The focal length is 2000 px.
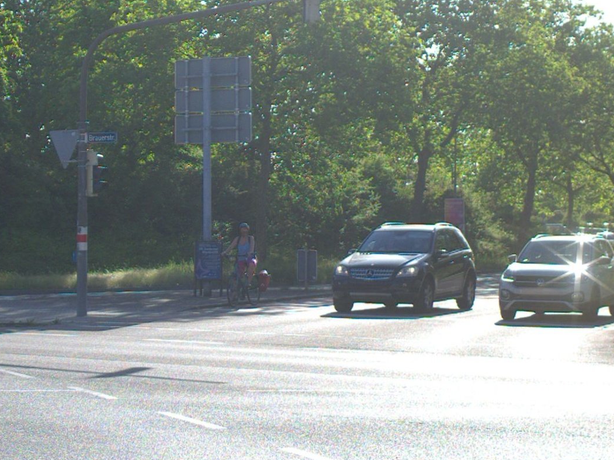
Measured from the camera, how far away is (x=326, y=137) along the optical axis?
242 ft

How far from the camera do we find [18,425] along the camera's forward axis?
14.3 m

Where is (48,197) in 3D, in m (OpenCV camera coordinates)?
(-8.21, -1.04, 63.46)

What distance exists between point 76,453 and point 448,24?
195 feet

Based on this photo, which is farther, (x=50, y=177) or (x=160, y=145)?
(x=160, y=145)

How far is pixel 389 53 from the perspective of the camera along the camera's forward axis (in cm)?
5914

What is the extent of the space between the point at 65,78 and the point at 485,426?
5712cm

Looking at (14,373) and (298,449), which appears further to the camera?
(14,373)

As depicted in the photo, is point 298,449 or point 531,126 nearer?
point 298,449

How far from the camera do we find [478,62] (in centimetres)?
7506

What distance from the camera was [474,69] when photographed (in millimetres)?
73195

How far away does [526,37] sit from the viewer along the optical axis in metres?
73.9

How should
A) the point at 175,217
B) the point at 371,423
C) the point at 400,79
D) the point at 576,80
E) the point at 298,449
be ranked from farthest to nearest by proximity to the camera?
the point at 576,80, the point at 175,217, the point at 400,79, the point at 371,423, the point at 298,449

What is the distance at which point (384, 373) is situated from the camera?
2121 centimetres

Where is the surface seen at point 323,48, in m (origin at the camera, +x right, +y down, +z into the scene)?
(0.50, -5.25, 58.47)

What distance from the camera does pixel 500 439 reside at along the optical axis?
45.6 feet

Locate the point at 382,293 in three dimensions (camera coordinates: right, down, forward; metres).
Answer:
(1.48, 1.24, 39.46)

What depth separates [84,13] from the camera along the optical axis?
71.7 meters

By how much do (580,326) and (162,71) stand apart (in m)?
28.7

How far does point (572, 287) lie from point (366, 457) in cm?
2413

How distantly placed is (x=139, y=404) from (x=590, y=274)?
21257 millimetres

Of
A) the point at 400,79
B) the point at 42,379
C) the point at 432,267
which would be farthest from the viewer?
the point at 400,79

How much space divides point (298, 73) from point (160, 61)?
4226 mm
